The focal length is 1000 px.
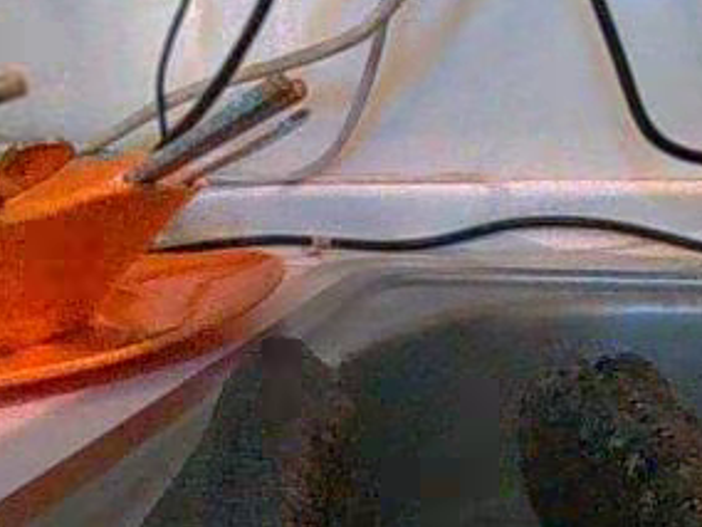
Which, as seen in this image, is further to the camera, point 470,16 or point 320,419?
point 470,16

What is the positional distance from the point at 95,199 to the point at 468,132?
0.25 meters

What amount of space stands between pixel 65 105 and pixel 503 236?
272mm

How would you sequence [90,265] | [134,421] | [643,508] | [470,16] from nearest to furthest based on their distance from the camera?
1. [643,508]
2. [134,421]
3. [90,265]
4. [470,16]

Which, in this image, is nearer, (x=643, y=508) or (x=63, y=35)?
(x=643, y=508)

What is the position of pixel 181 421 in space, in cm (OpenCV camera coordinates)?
(-5.3, 5.0, 30.9)

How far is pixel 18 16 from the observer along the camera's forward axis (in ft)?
1.98

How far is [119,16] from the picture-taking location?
1.900ft

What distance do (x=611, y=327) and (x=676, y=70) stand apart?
0.15 metres

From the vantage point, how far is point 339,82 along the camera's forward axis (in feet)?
1.79

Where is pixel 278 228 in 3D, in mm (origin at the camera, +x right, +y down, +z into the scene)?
(-41, -19, 571)

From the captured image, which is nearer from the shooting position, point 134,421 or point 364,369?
point 134,421

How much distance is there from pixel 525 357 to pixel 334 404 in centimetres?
35.0

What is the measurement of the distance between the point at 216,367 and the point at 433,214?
0.711 ft

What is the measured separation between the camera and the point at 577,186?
0.52 meters

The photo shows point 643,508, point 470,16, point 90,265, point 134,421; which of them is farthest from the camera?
point 470,16

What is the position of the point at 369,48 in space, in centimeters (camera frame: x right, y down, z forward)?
(1.0, -11.3, 53.5)

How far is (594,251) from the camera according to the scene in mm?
512

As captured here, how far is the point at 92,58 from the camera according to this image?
1.935 ft

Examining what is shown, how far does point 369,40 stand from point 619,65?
0.15m

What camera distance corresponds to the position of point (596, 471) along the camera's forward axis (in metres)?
0.08

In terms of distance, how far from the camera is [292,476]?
7.7 centimetres

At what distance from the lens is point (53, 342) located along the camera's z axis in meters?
0.39
